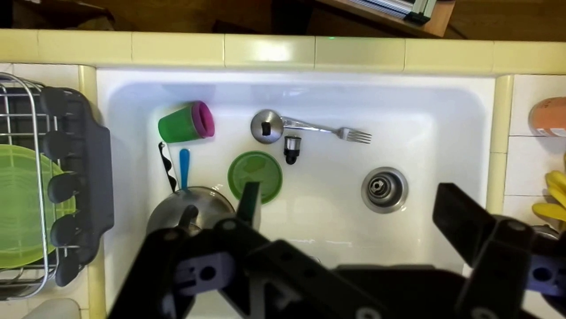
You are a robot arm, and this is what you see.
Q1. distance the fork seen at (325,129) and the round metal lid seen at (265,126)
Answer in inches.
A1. Close to 5.4 inches.

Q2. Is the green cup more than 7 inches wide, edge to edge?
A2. No.

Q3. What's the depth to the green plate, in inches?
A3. The depth is 20.2 inches.

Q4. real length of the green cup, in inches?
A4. close to 4.6 inches

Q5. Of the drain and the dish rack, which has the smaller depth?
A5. The dish rack, it seems.

